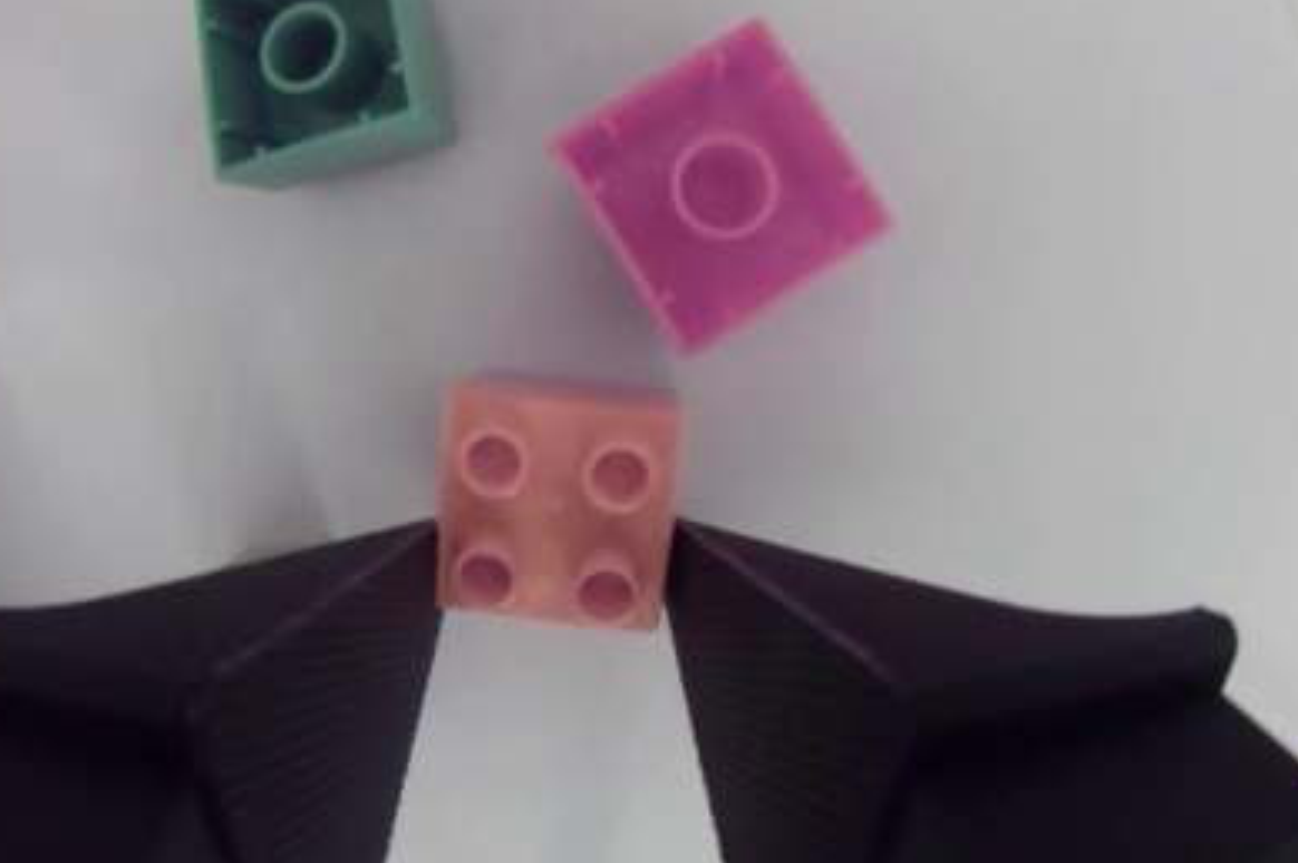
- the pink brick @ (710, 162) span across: 3.1 cm
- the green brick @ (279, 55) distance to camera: 9.7 cm
